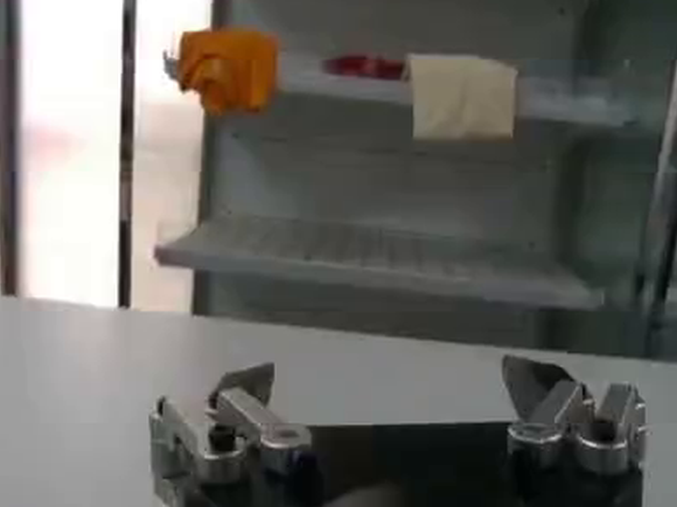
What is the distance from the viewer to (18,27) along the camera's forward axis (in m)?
1.74

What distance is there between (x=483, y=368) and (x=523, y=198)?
1007 mm

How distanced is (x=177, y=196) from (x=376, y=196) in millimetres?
640

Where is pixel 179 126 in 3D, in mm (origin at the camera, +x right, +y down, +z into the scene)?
(-462, -370, 1728)

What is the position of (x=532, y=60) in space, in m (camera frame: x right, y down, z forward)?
(0.490, -0.486, 1.424)

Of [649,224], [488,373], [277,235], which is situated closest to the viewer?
[488,373]

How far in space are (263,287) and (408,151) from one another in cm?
51.8

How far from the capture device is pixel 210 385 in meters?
0.47

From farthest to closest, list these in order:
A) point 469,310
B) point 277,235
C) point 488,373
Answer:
point 469,310
point 277,235
point 488,373

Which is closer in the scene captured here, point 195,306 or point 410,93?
point 410,93

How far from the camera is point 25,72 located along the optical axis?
1.77 metres

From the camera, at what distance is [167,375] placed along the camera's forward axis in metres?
0.48

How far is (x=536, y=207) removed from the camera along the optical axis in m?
1.46

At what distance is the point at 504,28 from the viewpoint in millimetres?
1413

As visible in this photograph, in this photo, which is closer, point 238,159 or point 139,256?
point 238,159

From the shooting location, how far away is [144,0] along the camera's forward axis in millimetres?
1674

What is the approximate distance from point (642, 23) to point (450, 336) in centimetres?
84.7

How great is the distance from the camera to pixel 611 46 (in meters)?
1.24

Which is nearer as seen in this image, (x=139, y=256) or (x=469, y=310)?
(x=469, y=310)

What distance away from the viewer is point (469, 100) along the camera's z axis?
1.07 meters

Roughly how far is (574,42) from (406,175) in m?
0.53

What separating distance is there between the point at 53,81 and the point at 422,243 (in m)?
1.21

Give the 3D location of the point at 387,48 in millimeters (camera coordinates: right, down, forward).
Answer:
(125, -517, 1453)
